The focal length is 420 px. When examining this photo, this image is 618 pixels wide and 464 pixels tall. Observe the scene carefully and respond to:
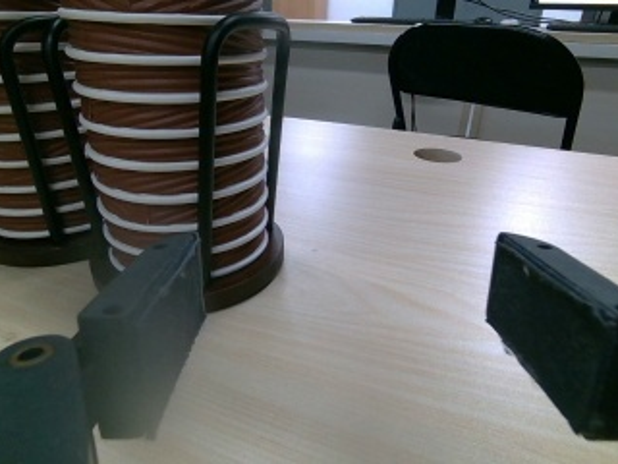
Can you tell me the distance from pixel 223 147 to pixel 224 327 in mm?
84

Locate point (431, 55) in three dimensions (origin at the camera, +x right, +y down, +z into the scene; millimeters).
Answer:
(284, -410, 968)

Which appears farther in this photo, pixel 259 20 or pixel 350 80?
pixel 350 80

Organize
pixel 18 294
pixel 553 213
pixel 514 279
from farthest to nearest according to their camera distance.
pixel 553 213
pixel 18 294
pixel 514 279

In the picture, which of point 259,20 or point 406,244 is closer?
point 259,20

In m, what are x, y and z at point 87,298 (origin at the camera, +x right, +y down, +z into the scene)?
(-0.114, 0.035, 0.217)

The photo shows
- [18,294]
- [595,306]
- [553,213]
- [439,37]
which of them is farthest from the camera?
[439,37]

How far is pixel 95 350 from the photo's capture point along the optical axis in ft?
0.22

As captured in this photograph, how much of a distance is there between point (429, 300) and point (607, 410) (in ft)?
0.49

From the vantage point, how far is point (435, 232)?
0.29m

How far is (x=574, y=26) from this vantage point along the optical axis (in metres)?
1.41

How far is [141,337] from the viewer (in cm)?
6.9

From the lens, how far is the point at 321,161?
16.43 inches

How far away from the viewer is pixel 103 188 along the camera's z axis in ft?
0.64

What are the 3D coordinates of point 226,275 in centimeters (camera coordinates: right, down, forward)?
(-4.2, 2.2, 21.6)

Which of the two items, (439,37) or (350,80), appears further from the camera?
(350,80)

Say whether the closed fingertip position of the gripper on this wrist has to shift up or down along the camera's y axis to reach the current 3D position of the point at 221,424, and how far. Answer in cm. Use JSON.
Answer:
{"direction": "down", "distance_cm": 6.4}

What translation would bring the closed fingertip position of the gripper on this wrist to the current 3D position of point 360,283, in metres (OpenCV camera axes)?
(0.019, 0.022, 0.121)

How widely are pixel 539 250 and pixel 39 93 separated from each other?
236 mm

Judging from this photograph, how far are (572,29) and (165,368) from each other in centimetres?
173.9

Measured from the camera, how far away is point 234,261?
21.5cm

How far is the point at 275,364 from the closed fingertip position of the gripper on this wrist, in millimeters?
87

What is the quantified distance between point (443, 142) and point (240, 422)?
1.363 feet

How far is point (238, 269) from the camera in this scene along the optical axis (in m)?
0.22

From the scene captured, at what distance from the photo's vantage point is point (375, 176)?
0.38 metres

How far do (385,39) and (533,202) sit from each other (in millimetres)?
1305

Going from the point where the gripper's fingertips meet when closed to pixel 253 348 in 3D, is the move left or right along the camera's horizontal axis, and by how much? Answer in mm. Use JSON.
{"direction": "left", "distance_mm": 34}
